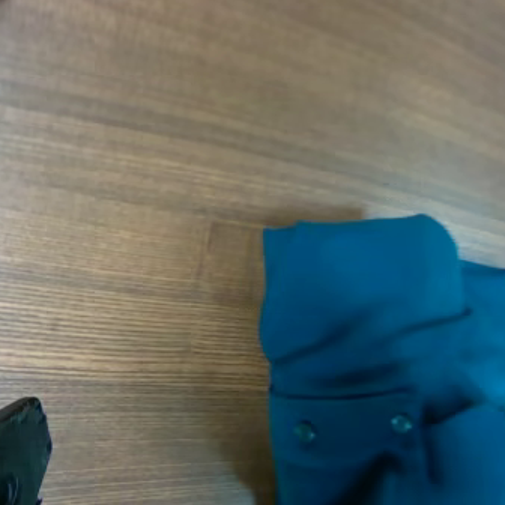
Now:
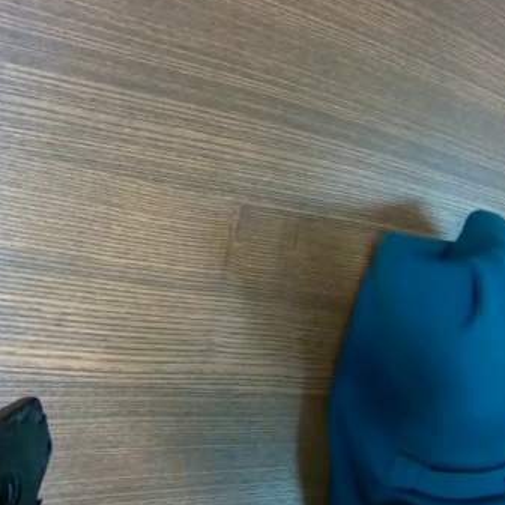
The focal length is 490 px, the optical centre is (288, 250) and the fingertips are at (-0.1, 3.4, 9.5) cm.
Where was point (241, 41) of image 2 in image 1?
[207, 84]
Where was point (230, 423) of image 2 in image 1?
[208, 418]
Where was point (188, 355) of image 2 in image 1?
[168, 356]
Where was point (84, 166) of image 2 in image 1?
[74, 191]
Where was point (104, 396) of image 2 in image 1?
[93, 393]
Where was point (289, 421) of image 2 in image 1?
[261, 417]
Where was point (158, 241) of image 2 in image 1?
[139, 255]
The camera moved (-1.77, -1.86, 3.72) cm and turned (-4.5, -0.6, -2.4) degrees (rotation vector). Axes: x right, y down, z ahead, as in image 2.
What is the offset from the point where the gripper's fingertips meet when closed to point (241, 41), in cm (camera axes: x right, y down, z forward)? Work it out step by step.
Match in image 1: (207, 84)
Lens distortion: small
Without the rotation = (207, 84) rotated by (4.5, 0.6, 2.4) degrees = (218, 37)
Disparity in x = 218 − 241 = -23 px
Pixels from centre = 218 − 288 = -70 px
Depth = (focal length × move right − pixels from centre × move ahead) / disparity = (490 × (-1.77) − (-70) × 3.72) / (-23) = (-867.3 − (-260.4)) / (-23) = -606.9 / (-23) = 26.4 cm
Right of the camera ≈ -2.6 cm
Down from the camera ≈ -11.4 cm
From the fingertips = (right, down, depth) − fingertips = (-2.6, -11.4, 26.4) − (-0.1, 3.4, 9.5) = (-2.5, -14.8, 16.9) cm
Between the fingers? no
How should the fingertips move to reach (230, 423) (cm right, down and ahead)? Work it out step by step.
Match in image 1: (208, 418)
Lens distortion: small
Without the rotation = (208, 418) rotated by (4.5, 0.6, 2.4) degrees = (209, 373)
Disparity in y = 373 − 423 = -50 px
Pixels from centre = 373 − 250 = 123 px
Depth = (focal length × move down − pixels from centre × move ahead) / disparity = (490 × (-1.86) − 123 × 3.72) / (-50) = (-911.4 − 457.56) / (-50) = -1368.96 / (-50) = 27.4 cm
Right of the camera = (x − centre x) × depth / focal length = (230 − 288) × 27.4 / 490 = -3.2 cm
Down from the camera = (y − centre y) × depth / focal length = (423 − 250) × 27.4 / 490 = 9.7 cm
From the fingertips = (right, down, depth) − fingertips = (-3.2, 9.7, 27.4) − (-0.1, 3.4, 9.5) = (-3.1, 6.3, 17.9) cm
Between the fingers? no
